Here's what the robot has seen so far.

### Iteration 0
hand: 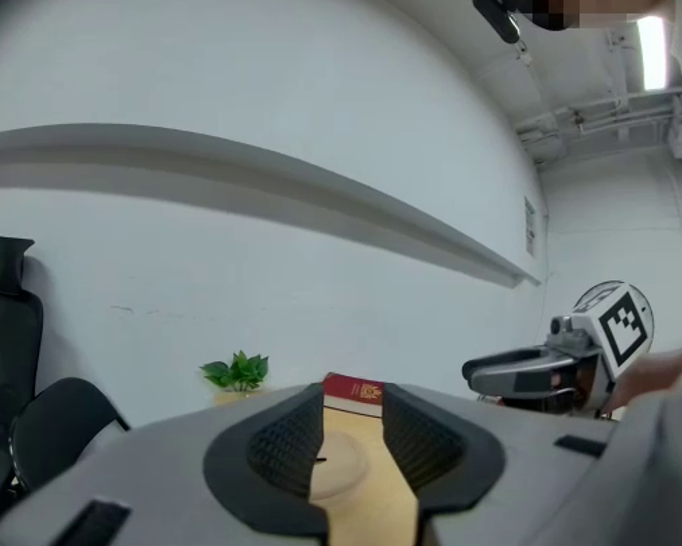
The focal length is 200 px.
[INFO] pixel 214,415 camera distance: 70 mm
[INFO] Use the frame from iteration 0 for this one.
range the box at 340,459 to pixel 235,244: 658 mm

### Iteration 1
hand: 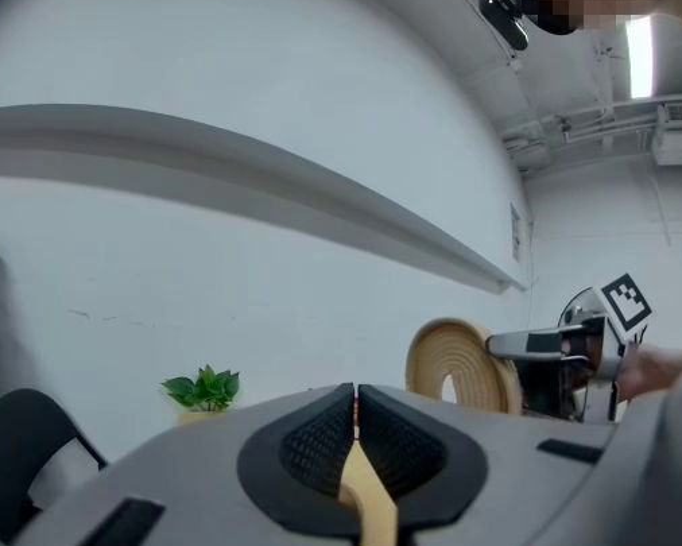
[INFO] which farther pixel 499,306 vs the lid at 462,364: pixel 499,306
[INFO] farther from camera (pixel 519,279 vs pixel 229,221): pixel 519,279
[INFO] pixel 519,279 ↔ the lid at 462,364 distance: 2268 mm
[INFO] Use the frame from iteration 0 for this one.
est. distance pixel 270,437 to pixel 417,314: 1038 mm
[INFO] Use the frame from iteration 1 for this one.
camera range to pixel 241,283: 583 mm
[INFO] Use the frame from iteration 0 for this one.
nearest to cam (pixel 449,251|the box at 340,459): the box at 340,459
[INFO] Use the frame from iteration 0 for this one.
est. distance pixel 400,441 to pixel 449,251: 1248 mm
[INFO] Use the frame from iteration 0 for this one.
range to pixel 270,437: 68 mm
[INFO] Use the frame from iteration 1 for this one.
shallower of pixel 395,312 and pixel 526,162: pixel 395,312
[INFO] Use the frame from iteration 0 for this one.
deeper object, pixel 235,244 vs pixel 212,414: pixel 235,244
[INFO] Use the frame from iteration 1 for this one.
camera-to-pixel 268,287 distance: 624 mm
